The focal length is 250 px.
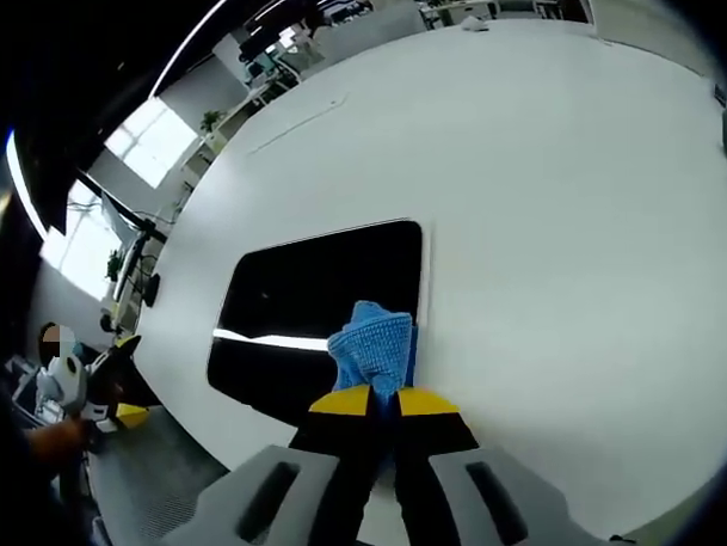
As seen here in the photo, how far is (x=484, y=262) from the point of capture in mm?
147

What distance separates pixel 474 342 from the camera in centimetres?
12.9

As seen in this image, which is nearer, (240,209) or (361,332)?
(361,332)

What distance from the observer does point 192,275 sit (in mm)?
368

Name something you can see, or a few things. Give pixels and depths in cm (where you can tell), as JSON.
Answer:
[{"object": "blue cleaning cloth", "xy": [373, 343], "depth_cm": 10.5}, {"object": "dark mirror", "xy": [308, 301]}]

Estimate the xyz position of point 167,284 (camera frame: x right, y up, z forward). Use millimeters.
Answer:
(-451, -26, 448)

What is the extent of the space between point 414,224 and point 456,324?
80 millimetres

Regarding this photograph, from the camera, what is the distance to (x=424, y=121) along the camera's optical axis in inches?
9.68

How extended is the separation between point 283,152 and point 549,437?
0.50 meters

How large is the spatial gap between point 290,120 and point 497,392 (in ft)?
2.12

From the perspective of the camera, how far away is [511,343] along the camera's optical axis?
0.388 ft

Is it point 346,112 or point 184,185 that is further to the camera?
point 184,185

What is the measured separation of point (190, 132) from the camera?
3.73 meters

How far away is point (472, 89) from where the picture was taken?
0.24 metres

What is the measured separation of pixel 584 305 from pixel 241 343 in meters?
0.28

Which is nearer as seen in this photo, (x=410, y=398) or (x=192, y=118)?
(x=410, y=398)

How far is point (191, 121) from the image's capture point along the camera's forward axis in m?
3.61

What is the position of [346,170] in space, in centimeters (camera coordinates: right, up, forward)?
(-1.9, 11.5, 26.5)
